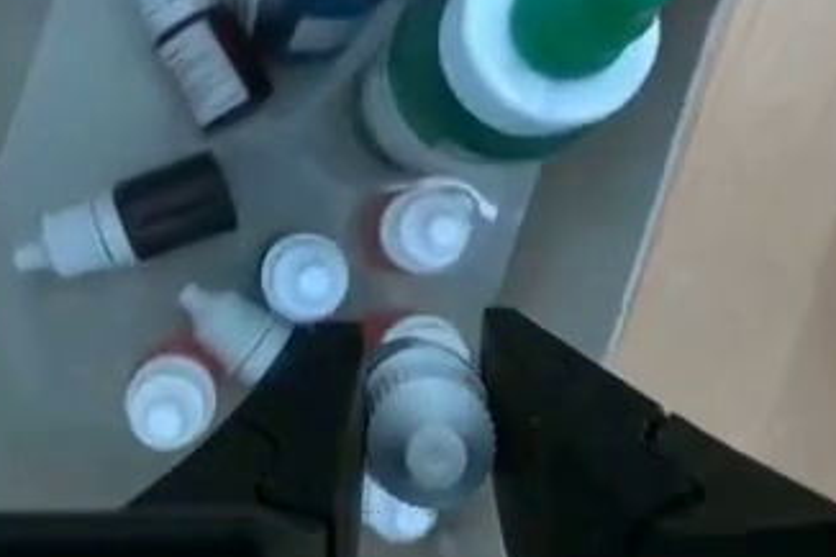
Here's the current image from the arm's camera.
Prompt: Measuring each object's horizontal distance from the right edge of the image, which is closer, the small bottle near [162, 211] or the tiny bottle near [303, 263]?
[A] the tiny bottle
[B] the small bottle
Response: [A] the tiny bottle

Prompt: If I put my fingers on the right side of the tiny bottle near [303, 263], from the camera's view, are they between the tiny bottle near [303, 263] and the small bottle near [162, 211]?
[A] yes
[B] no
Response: [B] no

